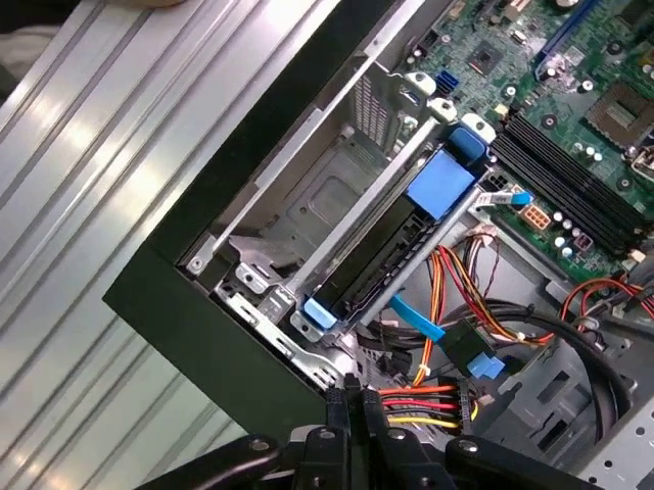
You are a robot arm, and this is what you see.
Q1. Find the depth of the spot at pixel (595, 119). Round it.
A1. 0.31 meters

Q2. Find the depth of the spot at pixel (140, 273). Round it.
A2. 0.18 meters

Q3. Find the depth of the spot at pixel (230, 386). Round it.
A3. 0.18 meters

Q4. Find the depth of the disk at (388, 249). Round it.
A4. 0.19 meters

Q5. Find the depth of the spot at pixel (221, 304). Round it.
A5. 0.19 meters

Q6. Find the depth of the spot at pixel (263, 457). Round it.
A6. 0.10 meters

